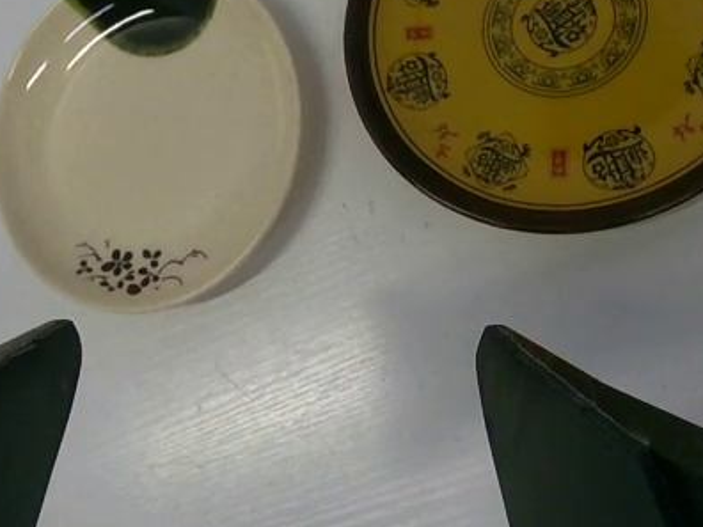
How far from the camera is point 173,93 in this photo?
29.3 centimetres

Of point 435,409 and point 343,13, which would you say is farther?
point 343,13

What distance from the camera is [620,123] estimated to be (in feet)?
0.791

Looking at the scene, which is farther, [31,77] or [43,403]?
[31,77]

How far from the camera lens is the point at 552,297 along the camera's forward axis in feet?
0.816

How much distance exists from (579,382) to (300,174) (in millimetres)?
185

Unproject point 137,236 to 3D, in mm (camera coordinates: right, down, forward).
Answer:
(-92, -11, 293)

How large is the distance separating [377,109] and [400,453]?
12.8 centimetres

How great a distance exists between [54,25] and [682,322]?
28.4cm

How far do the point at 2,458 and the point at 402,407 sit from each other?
0.556 ft

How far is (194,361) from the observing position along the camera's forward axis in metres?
0.285

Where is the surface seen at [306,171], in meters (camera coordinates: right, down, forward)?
(-0.018, -0.037, 0.277)

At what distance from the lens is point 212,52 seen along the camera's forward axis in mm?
288

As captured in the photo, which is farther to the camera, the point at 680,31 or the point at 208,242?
the point at 208,242

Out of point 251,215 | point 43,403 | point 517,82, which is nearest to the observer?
point 43,403

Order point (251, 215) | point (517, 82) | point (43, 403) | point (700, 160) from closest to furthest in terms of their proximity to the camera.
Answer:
point (43, 403), point (700, 160), point (517, 82), point (251, 215)

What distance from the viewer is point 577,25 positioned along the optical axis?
24.9cm

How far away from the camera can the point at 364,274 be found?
26.8cm

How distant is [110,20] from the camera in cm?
30.1

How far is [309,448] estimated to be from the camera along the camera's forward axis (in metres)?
0.269

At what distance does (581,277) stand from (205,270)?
14.1 cm

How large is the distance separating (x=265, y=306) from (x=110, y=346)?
0.075m

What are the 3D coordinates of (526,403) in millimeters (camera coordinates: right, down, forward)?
(29, 24, 121)
